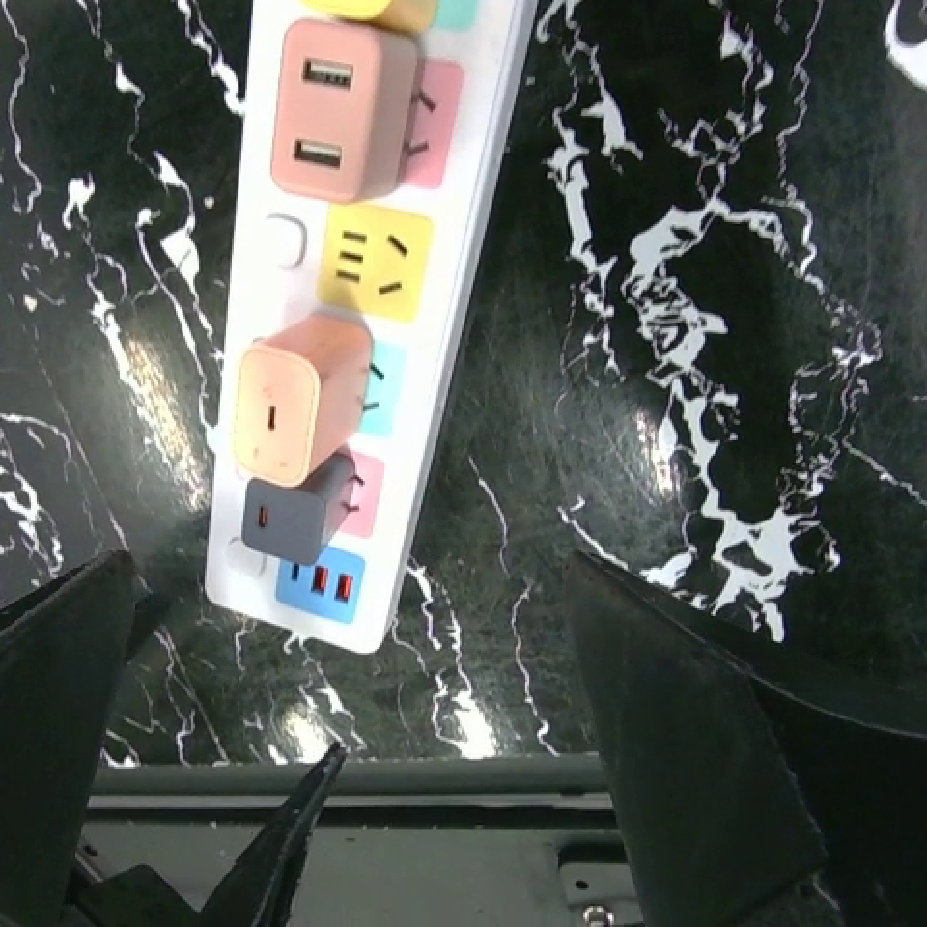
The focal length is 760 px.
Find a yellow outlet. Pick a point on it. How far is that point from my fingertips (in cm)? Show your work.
Where the fingertips would meet: pixel (344, 570), depth ≈ 14.9 cm
Yellow outlet: pixel (373, 269), depth ≈ 24.0 cm
Forward = object depth - fingertip depth = 24.0 - 14.9 = 9.1 cm
Right of the fingertips ≈ 0.8 cm
Down from the fingertips ≈ -8.4 cm
Total distance = sqrt(forward^2 + right^2 + down^2) = sqrt(9.1^2 + 0.8^2 + (-8.4)^2) = 12.4 cm
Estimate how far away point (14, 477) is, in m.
0.37
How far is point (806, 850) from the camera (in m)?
0.07
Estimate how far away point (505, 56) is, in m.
0.21
